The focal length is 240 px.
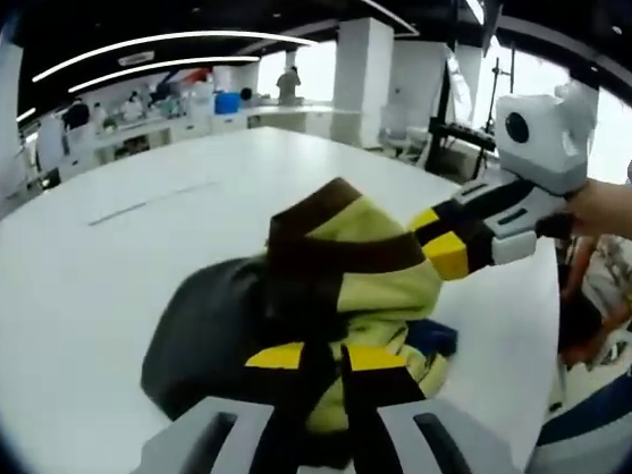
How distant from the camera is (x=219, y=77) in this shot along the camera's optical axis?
484.4 centimetres

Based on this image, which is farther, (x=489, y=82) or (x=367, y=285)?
(x=489, y=82)

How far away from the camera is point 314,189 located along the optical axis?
1.325 feet

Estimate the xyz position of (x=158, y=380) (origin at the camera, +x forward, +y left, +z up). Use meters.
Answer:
(0.097, 0.091, -0.081)

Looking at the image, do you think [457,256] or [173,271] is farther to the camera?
[173,271]

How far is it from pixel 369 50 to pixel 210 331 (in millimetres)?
4499

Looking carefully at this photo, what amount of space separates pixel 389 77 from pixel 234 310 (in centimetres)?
486.1

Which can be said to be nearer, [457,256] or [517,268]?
[457,256]

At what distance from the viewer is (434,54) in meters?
3.235

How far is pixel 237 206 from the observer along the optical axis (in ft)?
1.113

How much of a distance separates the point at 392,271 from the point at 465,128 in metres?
0.630

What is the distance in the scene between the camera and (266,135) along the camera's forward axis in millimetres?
863

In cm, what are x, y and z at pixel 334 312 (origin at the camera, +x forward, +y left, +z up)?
(12.4, -1.0, -4.0)

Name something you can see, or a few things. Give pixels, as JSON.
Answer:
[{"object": "white desk", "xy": [97, 259]}]

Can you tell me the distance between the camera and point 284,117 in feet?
9.691

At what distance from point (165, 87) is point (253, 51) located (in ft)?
8.476

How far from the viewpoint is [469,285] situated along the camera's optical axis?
0.217m

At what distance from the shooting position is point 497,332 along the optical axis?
0.161 meters
